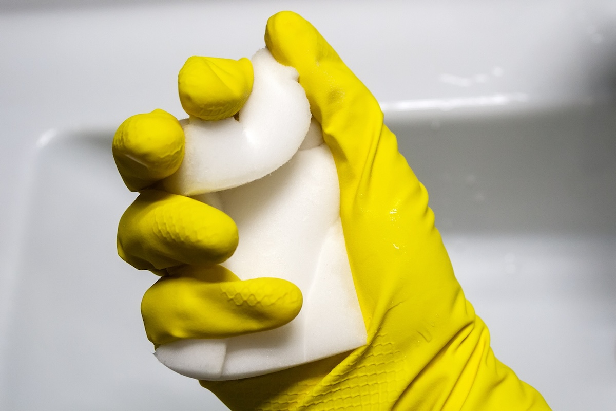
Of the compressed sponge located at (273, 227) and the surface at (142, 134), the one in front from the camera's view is the surface at (142, 134).
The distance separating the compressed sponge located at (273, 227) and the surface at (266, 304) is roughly 4 centimeters.
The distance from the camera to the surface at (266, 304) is 23 centimeters.
